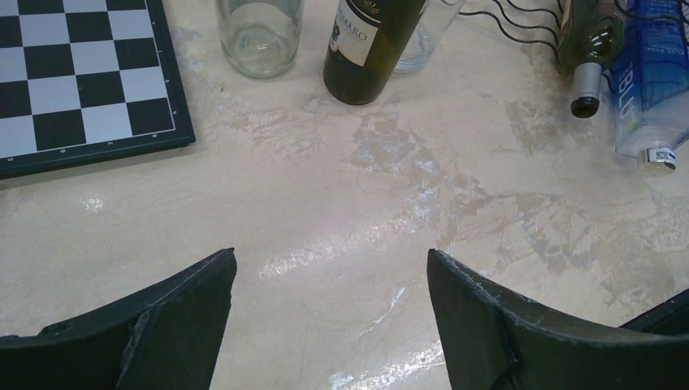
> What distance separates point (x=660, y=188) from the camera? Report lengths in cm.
47.9 cm
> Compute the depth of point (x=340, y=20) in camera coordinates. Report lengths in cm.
31.1 cm
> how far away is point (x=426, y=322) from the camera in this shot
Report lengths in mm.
339 mm
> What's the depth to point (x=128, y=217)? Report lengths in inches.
12.0 in
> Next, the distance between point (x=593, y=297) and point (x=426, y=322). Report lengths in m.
0.211 m
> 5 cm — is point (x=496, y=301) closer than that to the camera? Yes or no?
No
